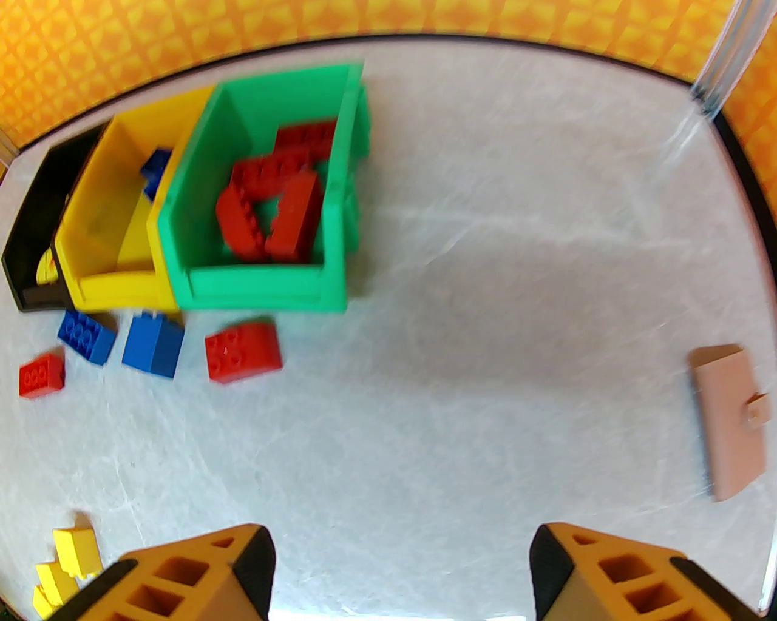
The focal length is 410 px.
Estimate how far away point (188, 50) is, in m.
0.376
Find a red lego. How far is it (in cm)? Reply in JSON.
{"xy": [246, 350], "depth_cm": 25.2}
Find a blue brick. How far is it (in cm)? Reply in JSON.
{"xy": [82, 333], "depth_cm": 26.4}
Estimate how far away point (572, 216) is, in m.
0.281
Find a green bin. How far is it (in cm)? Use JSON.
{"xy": [241, 119], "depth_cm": 28.8}
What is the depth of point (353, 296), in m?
0.275
